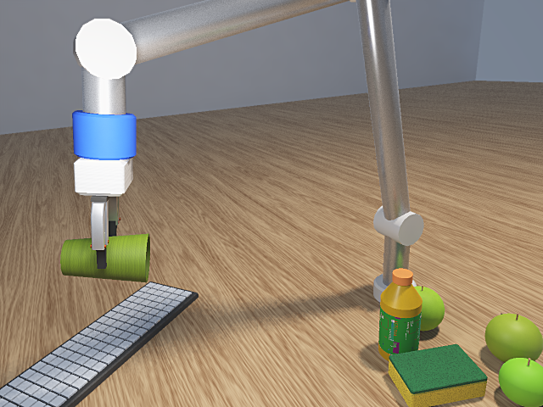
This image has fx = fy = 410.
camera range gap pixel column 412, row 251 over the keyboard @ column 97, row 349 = 0.305 meters
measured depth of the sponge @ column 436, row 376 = 0.577 meters
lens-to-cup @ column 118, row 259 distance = 0.513 meters
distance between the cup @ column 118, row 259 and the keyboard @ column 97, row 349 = 0.282 meters
